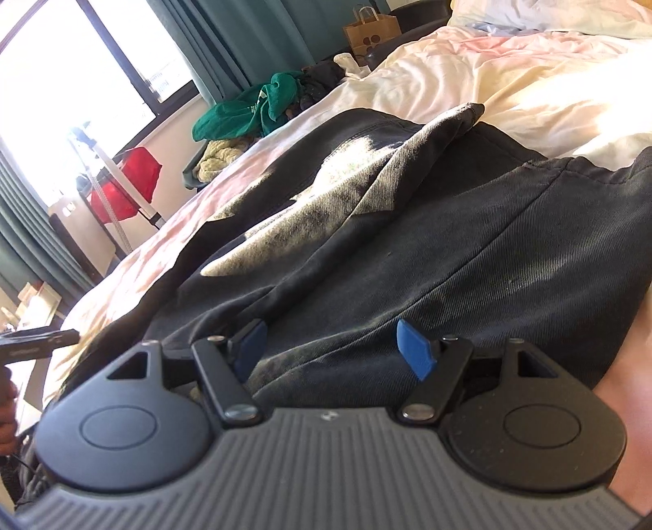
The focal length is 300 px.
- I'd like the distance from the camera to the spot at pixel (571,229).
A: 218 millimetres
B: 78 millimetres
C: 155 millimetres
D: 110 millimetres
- C
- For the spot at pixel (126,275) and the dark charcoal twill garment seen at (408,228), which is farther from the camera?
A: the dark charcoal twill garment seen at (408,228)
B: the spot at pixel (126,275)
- B
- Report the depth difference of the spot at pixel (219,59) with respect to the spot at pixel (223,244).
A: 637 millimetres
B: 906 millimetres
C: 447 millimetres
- B
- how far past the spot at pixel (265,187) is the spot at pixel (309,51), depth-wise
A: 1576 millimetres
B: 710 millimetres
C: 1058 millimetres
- C
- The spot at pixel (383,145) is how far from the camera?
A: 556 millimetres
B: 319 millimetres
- B
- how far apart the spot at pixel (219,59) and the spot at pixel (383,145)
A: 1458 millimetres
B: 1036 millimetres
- A
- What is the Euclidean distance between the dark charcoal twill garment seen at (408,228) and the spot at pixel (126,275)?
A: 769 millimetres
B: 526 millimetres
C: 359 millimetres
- B
